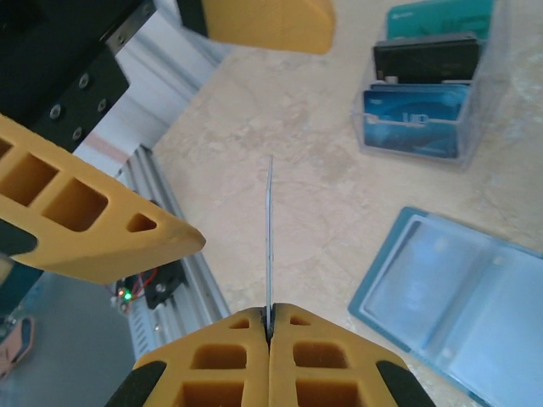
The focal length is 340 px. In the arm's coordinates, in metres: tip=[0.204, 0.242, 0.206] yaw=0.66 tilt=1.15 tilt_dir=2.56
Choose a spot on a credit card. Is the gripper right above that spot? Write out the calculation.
Credit card: at (419, 19)
Going straight down, the gripper lands at: (438, 378)
Gap right in the picture ≈ 0.069 m (as if seen from straight overhead; perspective puts the point's pixel left of the landing spot)
Gap up in the picture ≈ 0.272 m
Picture right, in the arm's axes = (cos(yaw), sin(yaw)) = (cos(0.66), sin(0.66)) = (0.790, 0.613)
Picture up, in the arm's axes = (-sin(yaw), cos(yaw)) = (-0.613, 0.790)
Move = gap right × picture right + gap up × picture up = 0.069 × (0.790, 0.613) + 0.272 × (-0.613, 0.790) = (-0.112, 0.257) m
Target = tip + move = (0.204, 0.242) + (-0.112, 0.257) = (0.092, 0.499) m
Distance to move = √((-0.112)² + 0.257²) = 0.280 m
Lined up (within 0.02 m)? 0.280 ≥ 0.02, so no
